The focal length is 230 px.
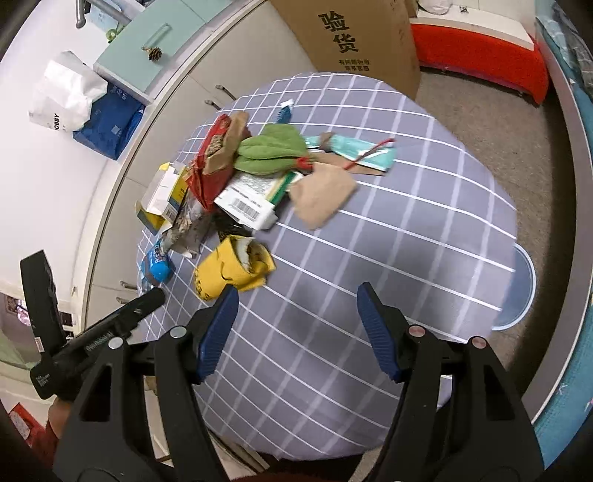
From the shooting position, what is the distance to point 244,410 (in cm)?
20.2

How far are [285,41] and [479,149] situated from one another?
0.996 meters

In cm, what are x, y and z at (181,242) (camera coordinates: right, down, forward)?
(-15.9, 1.9, 28.3)

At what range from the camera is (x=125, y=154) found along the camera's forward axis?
1.778 ft

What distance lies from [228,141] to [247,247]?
105 millimetres

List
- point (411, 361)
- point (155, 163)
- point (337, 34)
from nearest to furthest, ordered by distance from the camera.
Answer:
point (411, 361), point (155, 163), point (337, 34)

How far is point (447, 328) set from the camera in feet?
0.465

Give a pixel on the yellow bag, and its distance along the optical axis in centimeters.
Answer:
(232, 269), 20.7 centimeters

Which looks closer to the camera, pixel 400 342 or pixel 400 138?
pixel 400 342

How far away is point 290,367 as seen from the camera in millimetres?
197

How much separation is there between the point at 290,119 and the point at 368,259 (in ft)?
0.713

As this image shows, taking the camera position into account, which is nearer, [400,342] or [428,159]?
[400,342]

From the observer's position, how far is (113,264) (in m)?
0.570

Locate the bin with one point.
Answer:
(521, 293)

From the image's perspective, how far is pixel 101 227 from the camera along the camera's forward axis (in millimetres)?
509

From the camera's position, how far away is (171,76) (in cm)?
58.8

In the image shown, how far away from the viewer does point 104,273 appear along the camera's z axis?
54.7 cm

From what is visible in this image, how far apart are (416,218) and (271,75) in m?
0.913

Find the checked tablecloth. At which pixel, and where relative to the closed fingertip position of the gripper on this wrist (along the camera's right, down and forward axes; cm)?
(389, 260), offset (7.7, -1.0, 5.4)

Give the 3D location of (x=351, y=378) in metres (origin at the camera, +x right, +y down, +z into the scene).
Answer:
(0.048, 0.132, 0.166)
